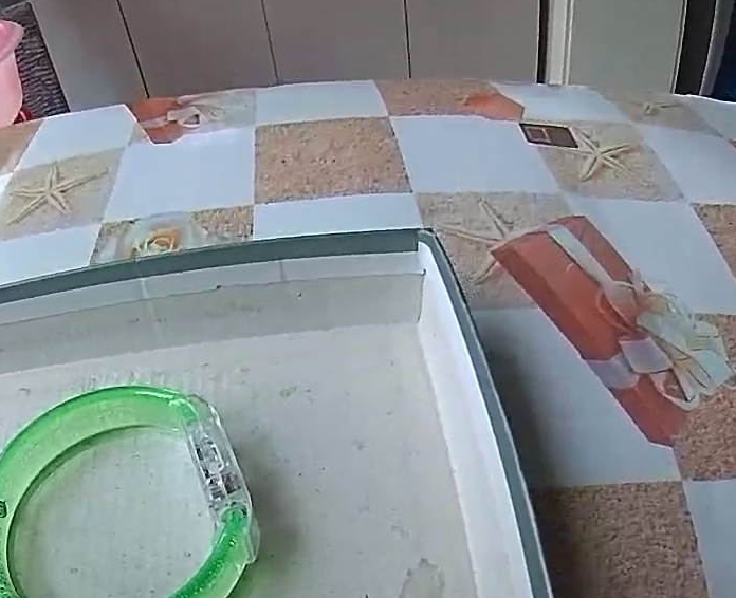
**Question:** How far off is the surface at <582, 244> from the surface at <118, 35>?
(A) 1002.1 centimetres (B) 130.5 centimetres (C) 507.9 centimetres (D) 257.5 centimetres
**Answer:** B

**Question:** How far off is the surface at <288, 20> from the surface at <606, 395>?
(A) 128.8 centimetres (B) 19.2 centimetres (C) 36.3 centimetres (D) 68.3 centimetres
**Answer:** A

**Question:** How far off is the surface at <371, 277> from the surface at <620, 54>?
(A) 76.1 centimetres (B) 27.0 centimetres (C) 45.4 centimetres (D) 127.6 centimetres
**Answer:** D

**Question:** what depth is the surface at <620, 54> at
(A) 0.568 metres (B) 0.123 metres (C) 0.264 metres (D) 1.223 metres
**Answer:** D

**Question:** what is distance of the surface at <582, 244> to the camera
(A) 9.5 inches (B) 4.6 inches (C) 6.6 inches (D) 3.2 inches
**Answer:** A

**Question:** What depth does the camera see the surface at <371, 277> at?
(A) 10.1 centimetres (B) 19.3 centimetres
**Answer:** B

